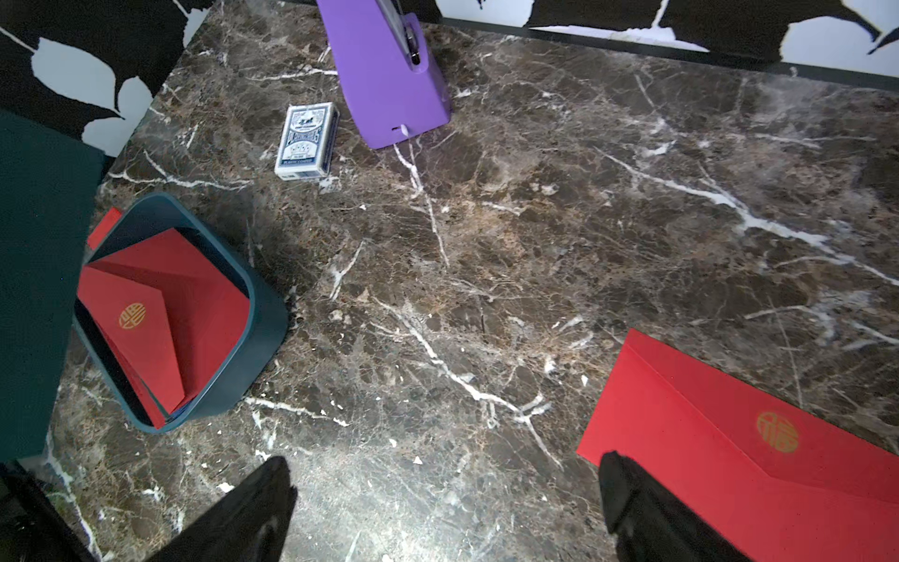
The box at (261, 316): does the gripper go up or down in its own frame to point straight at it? Down
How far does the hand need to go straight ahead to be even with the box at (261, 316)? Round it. 8 inches
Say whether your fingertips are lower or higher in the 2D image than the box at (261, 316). Lower
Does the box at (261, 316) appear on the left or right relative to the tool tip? Left
